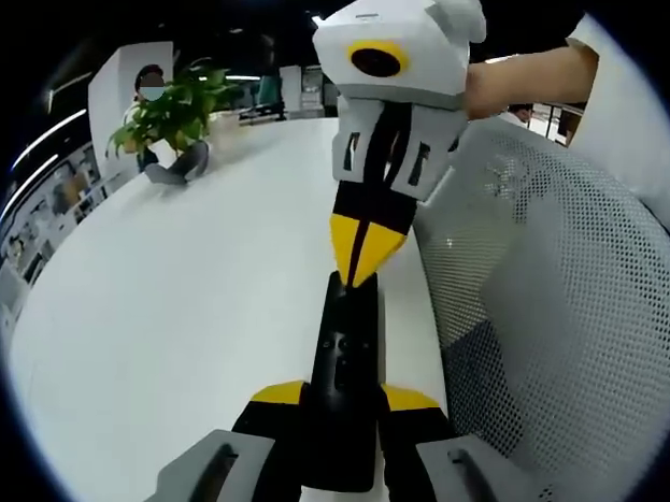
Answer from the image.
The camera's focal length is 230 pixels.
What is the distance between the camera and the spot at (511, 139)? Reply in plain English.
The camera is separated from the spot at (511, 139) by 150mm.
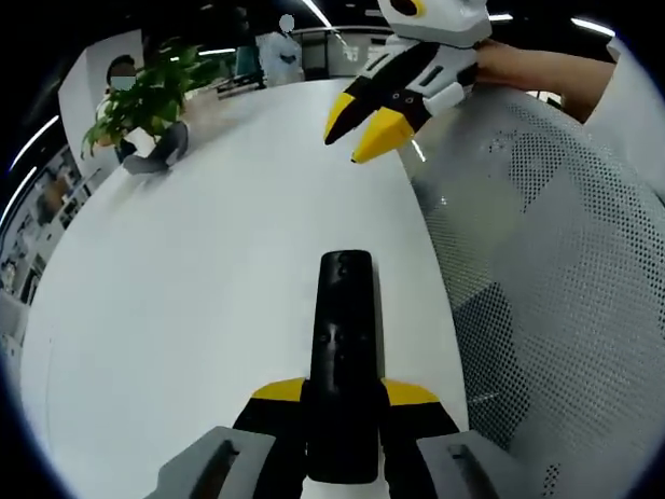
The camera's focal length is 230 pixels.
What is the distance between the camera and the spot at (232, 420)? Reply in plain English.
The camera is separated from the spot at (232, 420) by 102mm.
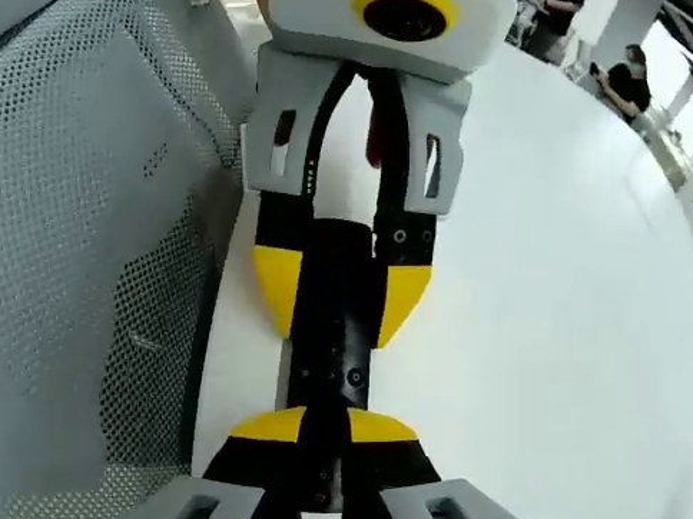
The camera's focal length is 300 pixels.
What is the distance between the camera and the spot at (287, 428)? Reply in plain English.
The camera is separated from the spot at (287, 428) by 84mm.
